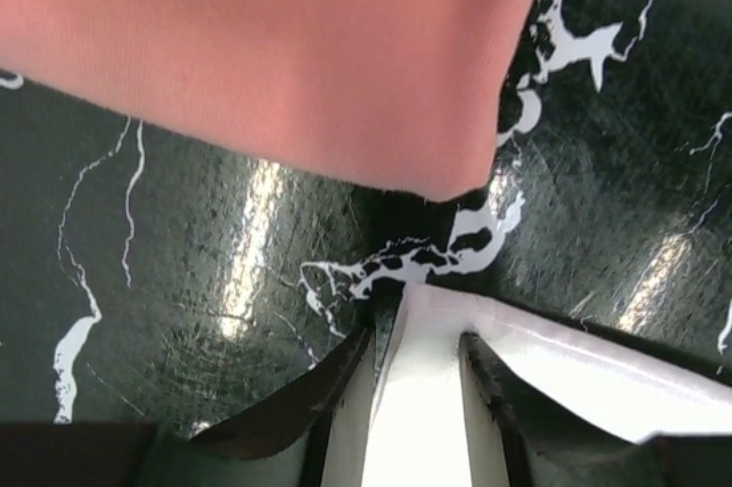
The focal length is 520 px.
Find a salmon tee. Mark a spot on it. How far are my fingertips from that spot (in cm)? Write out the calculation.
Where the fingertips would meet: at (416, 348), depth ~ 14.9 cm
Salmon tee: at (288, 77), depth ~ 8.7 cm
Ahead = object depth - fingertip depth = 8.7 - 14.9 = -6.2 cm
Right of the fingertips ~ -2.1 cm
Down from the fingertips ~ -5.4 cm
Total distance = sqrt(ahead**2 + right**2 + down**2) = sqrt((-6.2)**2 + (-2.1)**2 + (-5.4)**2) = 8.5 cm
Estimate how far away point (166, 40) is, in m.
0.081
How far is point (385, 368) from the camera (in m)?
0.156
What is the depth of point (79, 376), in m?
0.155
